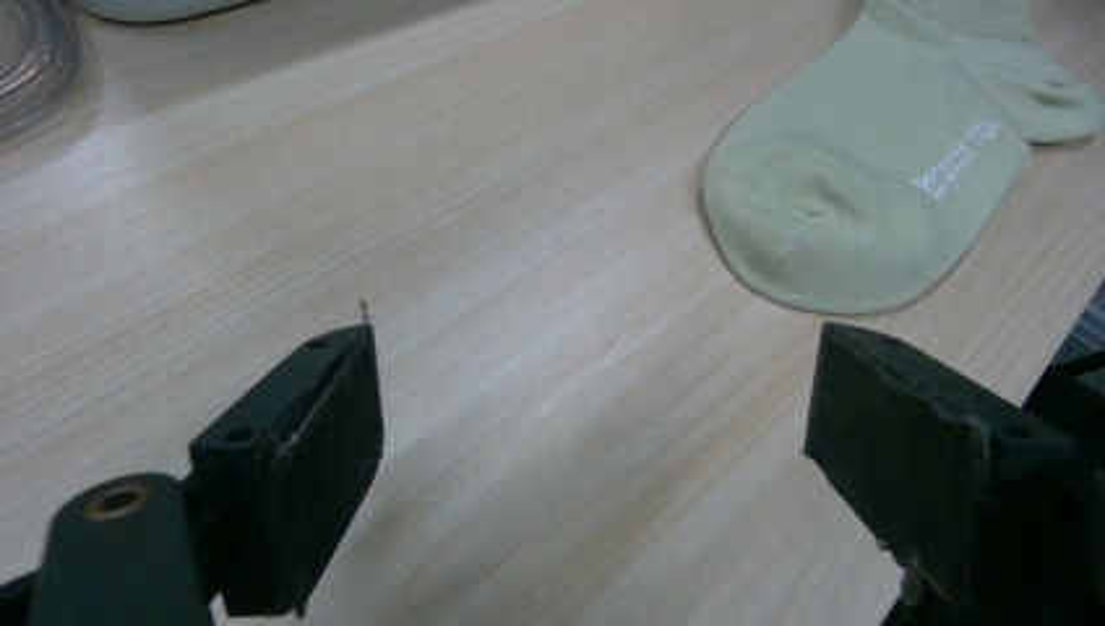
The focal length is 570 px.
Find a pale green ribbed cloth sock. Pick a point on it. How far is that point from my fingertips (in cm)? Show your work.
Where the fingertips would meet: at (600, 351), depth: about 11.4 cm
Pale green ribbed cloth sock: at (863, 165), depth: about 18.9 cm
Forward = object depth - fingertip depth = 18.9 - 11.4 = 7.5 cm
Right of the fingertips: about 9.5 cm
Down from the fingertips: about -5.7 cm
Total distance = sqrt(forward^2 + right^2 + down^2) = sqrt(7.5^2 + 9.5^2 + (-5.7)^2) = 13.4 cm
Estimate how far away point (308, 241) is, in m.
0.143
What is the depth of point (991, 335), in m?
0.161
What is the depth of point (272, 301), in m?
0.133
